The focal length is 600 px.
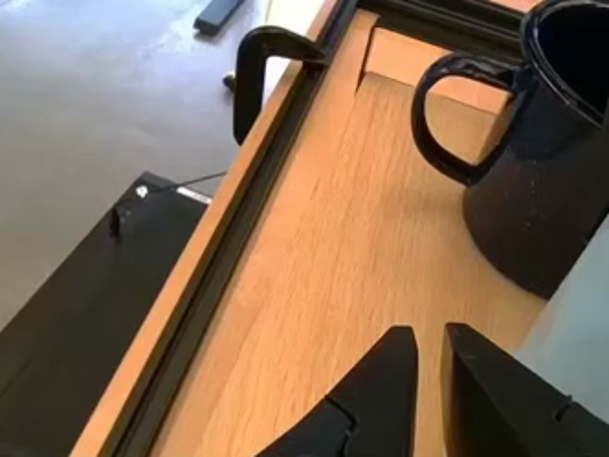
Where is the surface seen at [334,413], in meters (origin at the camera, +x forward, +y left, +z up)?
(0.068, -0.004, -0.022)

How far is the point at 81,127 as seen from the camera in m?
1.668

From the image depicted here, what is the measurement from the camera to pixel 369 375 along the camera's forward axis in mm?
79

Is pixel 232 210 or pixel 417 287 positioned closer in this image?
pixel 417 287

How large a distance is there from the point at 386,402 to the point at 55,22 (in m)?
2.150

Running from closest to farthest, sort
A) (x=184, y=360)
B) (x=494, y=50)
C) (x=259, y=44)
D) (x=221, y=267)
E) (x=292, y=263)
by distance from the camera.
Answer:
(x=292, y=263) → (x=184, y=360) → (x=221, y=267) → (x=259, y=44) → (x=494, y=50)

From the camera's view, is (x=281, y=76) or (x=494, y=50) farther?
(x=494, y=50)

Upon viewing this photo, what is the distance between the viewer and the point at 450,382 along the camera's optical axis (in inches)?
3.53

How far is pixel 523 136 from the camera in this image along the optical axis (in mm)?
209

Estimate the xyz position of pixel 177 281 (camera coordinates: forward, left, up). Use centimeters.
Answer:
(38.2, 7.8, -3.4)

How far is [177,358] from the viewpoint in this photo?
34.7cm

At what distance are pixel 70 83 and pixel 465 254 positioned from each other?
68.88 inches

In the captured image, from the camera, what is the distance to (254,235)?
428 millimetres

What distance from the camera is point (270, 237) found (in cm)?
42.8

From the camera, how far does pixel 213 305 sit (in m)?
0.375

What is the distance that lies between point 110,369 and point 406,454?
2.329 feet

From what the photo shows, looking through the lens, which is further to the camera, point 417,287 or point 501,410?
point 417,287

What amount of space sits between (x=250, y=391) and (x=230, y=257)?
0.683 ft

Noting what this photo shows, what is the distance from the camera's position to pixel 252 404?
0.640ft

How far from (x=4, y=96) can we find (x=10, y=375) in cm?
123.3

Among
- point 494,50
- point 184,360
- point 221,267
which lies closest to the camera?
point 184,360

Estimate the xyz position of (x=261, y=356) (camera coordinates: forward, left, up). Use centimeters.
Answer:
(20.7, 1.4, -4.4)

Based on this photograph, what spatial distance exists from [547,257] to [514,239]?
1.5 cm
